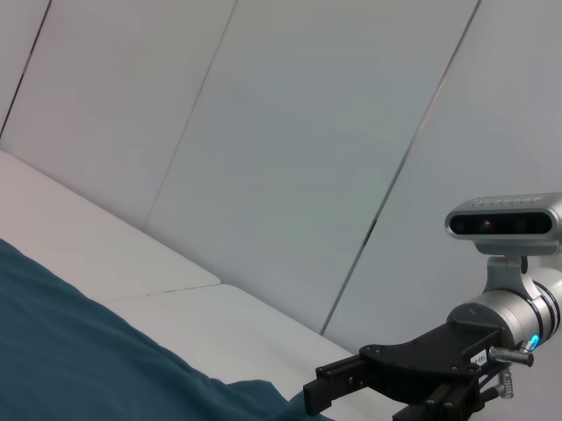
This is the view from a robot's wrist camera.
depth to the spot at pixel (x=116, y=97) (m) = 1.035
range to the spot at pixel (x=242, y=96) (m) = 0.942
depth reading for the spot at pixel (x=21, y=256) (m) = 0.633
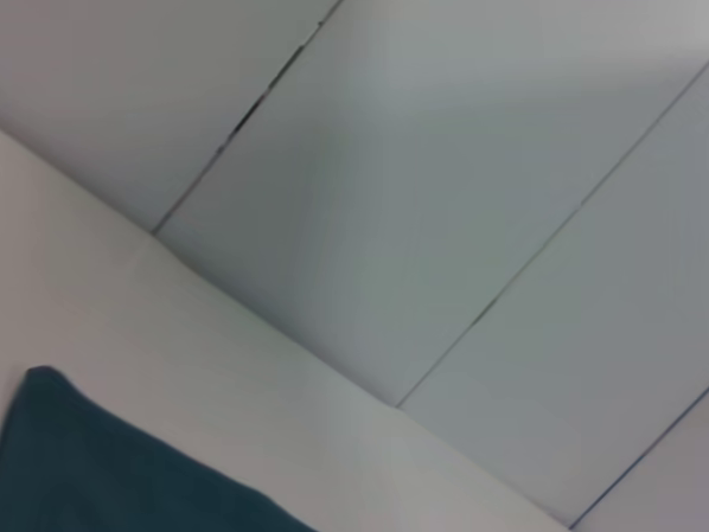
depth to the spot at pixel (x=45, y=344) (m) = 0.486
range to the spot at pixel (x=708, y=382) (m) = 1.096
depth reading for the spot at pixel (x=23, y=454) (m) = 0.375
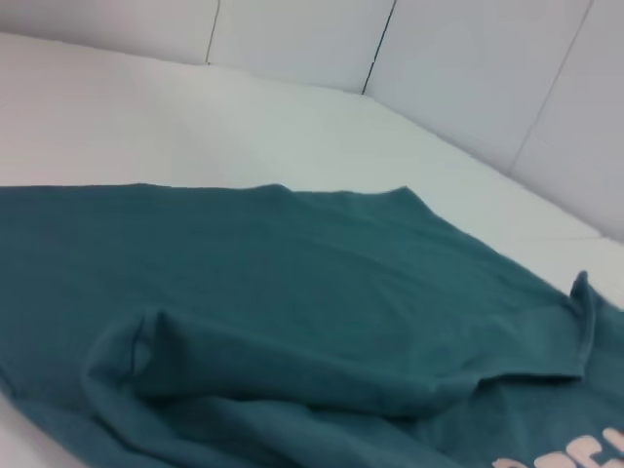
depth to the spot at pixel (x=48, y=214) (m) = 0.435
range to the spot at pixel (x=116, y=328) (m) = 0.327
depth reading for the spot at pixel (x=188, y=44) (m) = 0.992
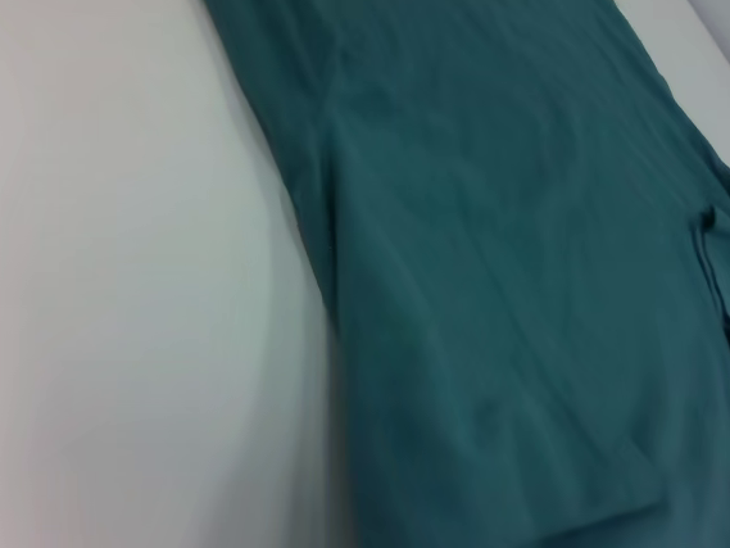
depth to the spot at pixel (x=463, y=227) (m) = 0.331
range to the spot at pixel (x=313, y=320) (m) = 0.252
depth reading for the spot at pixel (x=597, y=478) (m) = 0.288
